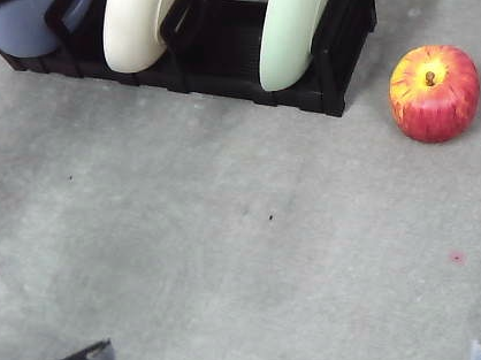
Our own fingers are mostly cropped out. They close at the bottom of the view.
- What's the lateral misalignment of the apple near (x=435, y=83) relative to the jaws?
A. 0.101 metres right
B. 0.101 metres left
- A
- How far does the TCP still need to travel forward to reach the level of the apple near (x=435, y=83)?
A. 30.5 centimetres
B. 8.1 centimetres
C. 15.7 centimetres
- A
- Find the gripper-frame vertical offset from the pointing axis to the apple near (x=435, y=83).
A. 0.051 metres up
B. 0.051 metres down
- A
